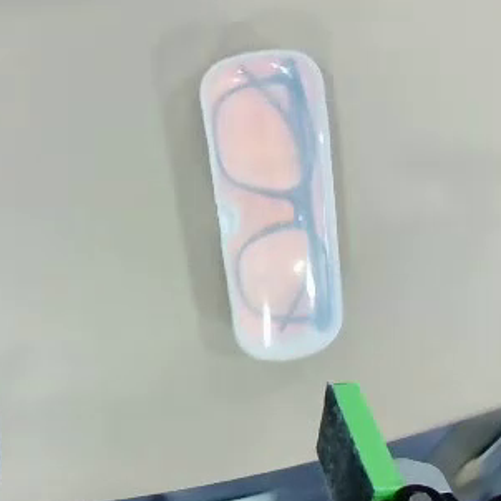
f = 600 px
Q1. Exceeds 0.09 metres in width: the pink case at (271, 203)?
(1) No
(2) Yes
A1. (1) No

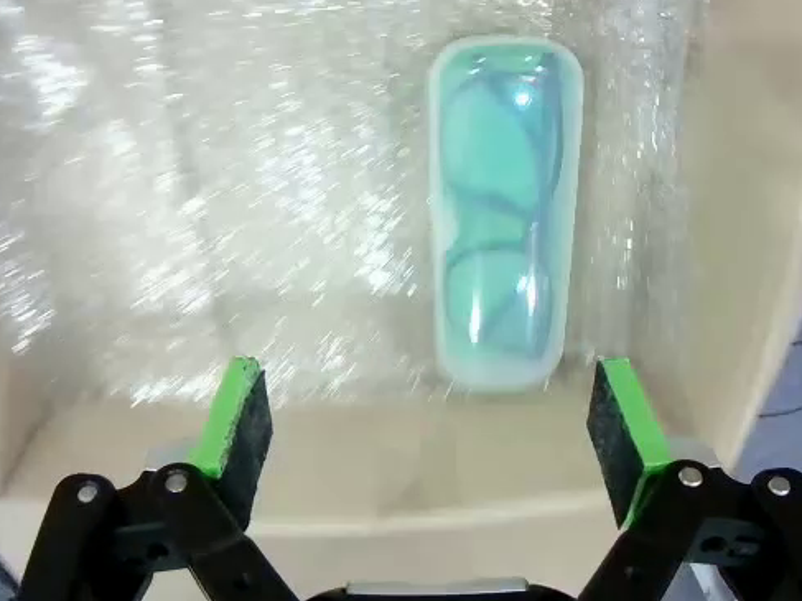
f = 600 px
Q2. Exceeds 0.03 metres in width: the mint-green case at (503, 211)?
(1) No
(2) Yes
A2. (2) Yes

